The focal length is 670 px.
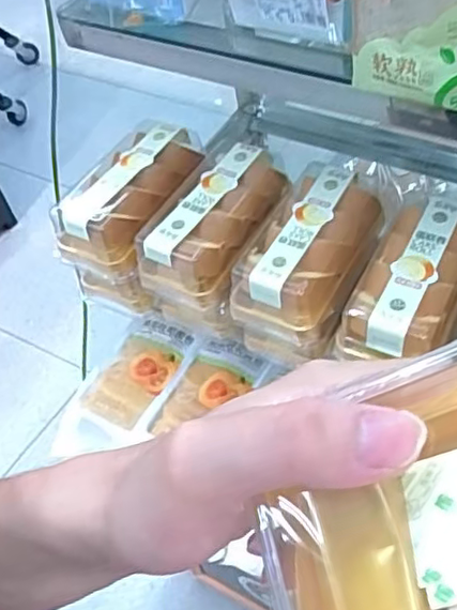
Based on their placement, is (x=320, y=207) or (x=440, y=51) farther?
(x=320, y=207)

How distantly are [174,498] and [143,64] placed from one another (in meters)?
0.584

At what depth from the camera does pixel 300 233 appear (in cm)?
68.7

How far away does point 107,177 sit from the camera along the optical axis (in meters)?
0.786

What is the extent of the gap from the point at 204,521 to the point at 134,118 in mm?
702

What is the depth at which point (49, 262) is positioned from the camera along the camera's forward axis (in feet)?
7.362

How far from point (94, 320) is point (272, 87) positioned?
0.394m

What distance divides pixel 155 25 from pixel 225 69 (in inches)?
3.20

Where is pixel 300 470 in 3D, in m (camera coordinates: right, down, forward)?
(0.018, 0.042, 0.166)

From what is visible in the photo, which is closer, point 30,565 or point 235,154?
point 30,565

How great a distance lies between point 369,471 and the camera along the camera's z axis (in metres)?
0.163

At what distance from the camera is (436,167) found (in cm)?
96.3

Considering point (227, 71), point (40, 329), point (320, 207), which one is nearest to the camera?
point (227, 71)

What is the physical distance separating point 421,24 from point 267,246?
0.284 meters

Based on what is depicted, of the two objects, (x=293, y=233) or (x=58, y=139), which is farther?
(x=58, y=139)

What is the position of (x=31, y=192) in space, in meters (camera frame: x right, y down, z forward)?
(-0.723, -0.415, 2.533)

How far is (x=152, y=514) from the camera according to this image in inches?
7.50

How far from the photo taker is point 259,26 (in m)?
0.615

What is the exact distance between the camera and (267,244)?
0.708m

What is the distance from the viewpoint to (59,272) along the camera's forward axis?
220.8 cm

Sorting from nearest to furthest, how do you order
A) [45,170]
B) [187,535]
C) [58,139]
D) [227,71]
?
1. [187,535]
2. [227,71]
3. [58,139]
4. [45,170]

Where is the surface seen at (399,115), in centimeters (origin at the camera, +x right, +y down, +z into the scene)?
(25.7, -28.5, 99.0)

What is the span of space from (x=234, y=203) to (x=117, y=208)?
0.441 ft
